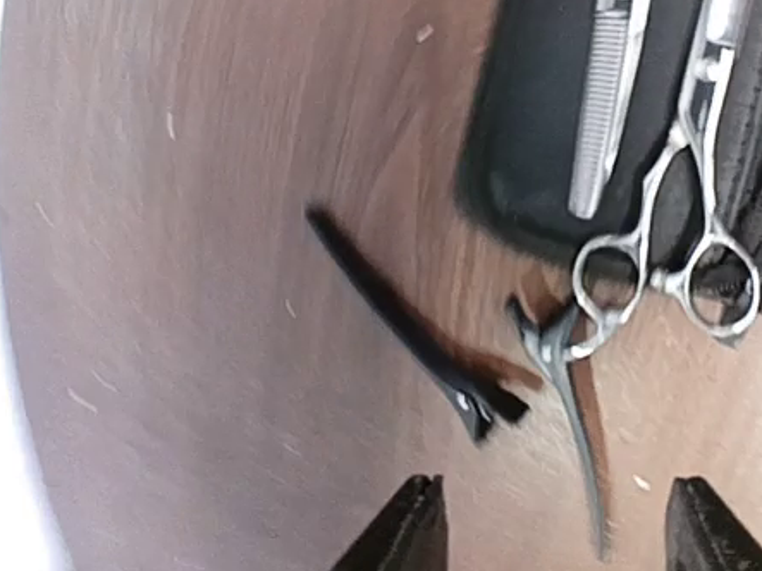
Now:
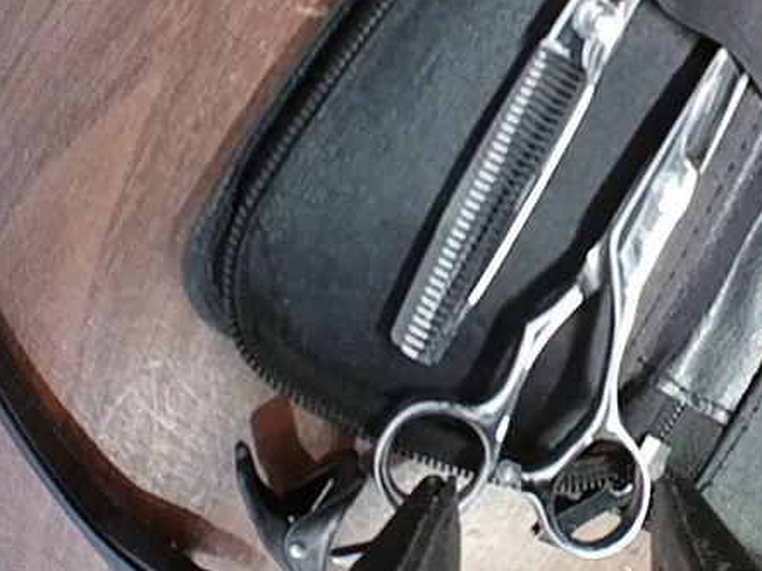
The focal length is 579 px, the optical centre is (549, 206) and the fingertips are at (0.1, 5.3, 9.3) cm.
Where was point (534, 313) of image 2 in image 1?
[646, 171]
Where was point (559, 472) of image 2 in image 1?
[689, 273]
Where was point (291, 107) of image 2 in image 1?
[480, 102]
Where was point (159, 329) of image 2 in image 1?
[456, 241]
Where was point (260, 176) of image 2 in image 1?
[475, 141]
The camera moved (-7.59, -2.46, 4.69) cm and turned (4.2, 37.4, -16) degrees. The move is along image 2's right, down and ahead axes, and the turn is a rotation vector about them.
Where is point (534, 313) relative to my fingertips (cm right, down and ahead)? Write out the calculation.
Match in image 1: (646, 171)
Lens distortion: small
With the camera's turn undone = (646, 171) rotated by (-4.2, -37.4, 16) degrees = (249, 186)
Disparity in x = 249 - 534 = -285 px
Pixels from centre = 249 - 549 = -300 px
Depth = (focal length * move right - pixels from centre * move ahead) / disparity = (579 * (-7.59) - (-300) * 4.69) / (-285) = (-4394.61 - (-1407)) / (-285) = -2987.61 / (-285) = 10.5 cm
Right of the camera = (x - centre x) * depth / focal length = (534 - 549) * 10.5 / 579 = -0.3 cm
Down from the camera = (y - centre y) * depth / focal length = (313 - 206) * 10.5 / 579 = 1.9 cm
Offset = (right, down, depth) - fingertips = (-0.3, 1.9, 10.5) - (0.1, 5.3, 9.3) = (-0.4, -3.4, 1.2) cm
Between the fingers? no
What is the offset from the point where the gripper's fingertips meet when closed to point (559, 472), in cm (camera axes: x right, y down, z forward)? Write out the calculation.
Match in image 1: (689, 273)
Lens distortion: large, but it has little effect on this depth
With the camera's turn undone = (689, 273) rotated by (-4.2, -37.4, 16) degrees = (264, 306)
Disparity in x = 264 - 559 = -295 px
Pixels from centre = 264 - 549 = -285 px
Depth = (focal length * move right - pixels from centre * move ahead) / disparity = (579 * (-7.59) - (-285) * 4.69) / (-295) = (-4394.61 - (-1336.65)) / (-295) = -3057.96 / (-295) = 10.4 cm
Right of the camera ≈ 0.2 cm
Down from the camera ≈ 5.1 cm
Offset = (right, down, depth) - fingertips = (0.2, 5.1, 10.4) - (0.1, 5.3, 9.3) = (0.1, -0.2, 1.1) cm
Between the fingers? maybe
